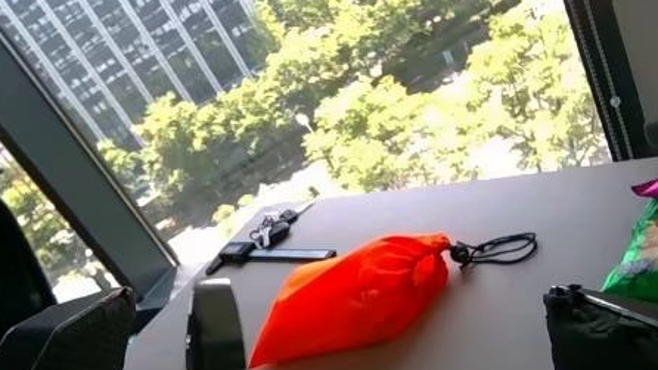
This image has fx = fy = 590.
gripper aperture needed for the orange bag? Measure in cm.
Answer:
8.1
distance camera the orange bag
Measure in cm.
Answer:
49.7
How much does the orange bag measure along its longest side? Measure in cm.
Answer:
17.8
